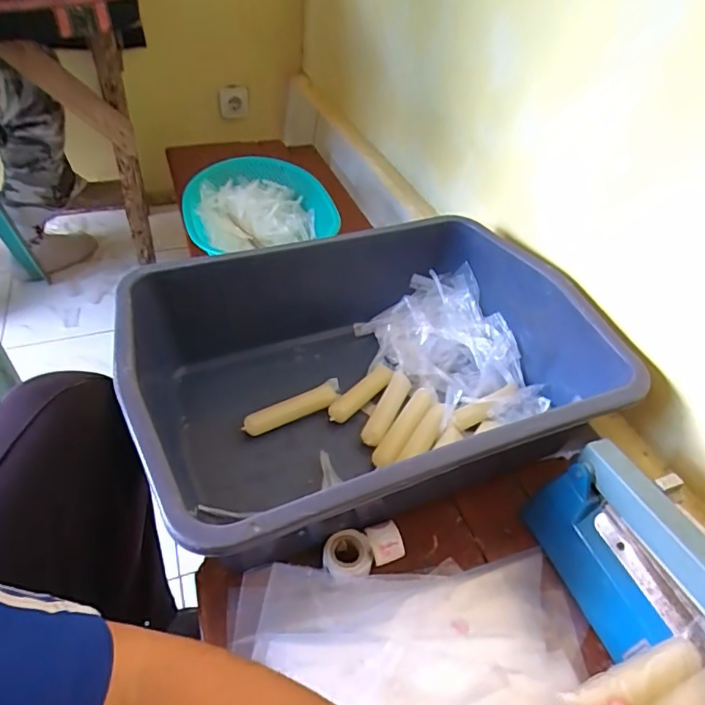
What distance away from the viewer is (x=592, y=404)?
0.498 metres

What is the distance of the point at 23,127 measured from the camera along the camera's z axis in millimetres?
1127

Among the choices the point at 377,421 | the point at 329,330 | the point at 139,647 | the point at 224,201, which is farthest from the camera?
the point at 224,201

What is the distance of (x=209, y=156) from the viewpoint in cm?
122.6

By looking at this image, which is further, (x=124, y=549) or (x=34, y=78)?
(x=34, y=78)

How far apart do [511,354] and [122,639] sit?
0.545 meters

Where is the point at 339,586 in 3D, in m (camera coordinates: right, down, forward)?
(-0.012, 0.218, 0.483)

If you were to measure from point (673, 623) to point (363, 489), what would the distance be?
26.7cm

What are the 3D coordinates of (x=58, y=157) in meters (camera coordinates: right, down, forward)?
(-0.695, -0.459, 1.227)

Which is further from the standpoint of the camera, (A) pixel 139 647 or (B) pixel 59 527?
(B) pixel 59 527

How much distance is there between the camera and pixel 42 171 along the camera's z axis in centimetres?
123.0

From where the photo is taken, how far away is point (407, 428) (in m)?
0.621

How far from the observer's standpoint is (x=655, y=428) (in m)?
0.559

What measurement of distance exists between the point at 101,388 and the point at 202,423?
0.170 metres

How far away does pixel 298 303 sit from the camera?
729mm

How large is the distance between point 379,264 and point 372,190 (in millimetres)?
417

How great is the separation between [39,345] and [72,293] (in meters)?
0.178

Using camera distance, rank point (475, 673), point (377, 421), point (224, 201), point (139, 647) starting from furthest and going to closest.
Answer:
1. point (224, 201)
2. point (377, 421)
3. point (475, 673)
4. point (139, 647)

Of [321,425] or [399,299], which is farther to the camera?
[399,299]

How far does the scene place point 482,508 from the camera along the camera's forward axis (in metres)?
0.569

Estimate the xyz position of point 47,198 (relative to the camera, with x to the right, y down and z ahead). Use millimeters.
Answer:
(-729, -367, 1241)

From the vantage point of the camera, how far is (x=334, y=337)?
2.452ft

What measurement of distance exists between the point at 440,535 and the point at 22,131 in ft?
3.962
